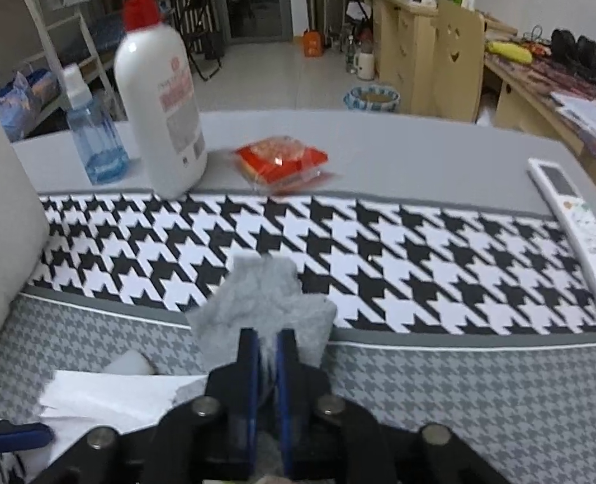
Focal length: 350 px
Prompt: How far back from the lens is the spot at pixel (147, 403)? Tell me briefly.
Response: Looks like 14.5 centimetres.

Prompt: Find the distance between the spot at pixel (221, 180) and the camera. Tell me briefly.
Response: Depth: 30.5 centimetres.

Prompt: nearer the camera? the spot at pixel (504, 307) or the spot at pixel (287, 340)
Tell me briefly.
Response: The spot at pixel (287, 340), by the look of it.

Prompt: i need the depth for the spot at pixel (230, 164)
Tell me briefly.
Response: The spot at pixel (230, 164) sits about 32.2 centimetres away.

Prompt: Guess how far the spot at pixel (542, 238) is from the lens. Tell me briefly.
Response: Approximately 24.4 centimetres.

